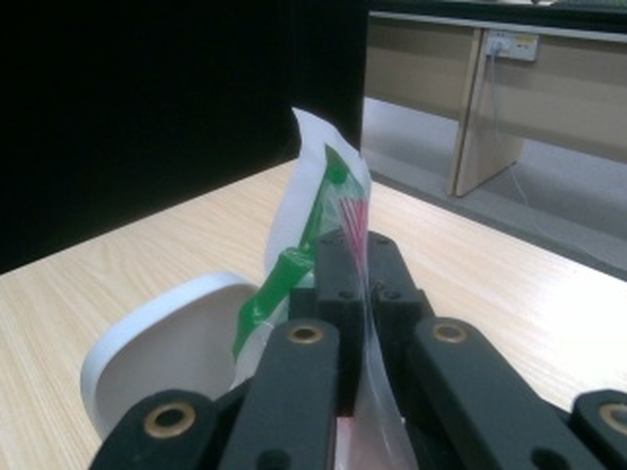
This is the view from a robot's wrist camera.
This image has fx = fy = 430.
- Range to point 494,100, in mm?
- 1588mm.
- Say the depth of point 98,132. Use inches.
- I'd say 33.6in.
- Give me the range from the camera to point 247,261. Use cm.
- That's 45.9cm.
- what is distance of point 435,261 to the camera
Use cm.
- Its depth is about 45.1cm.
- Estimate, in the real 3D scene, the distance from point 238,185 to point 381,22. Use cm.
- They're about 149.7cm apart.
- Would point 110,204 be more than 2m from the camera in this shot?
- no
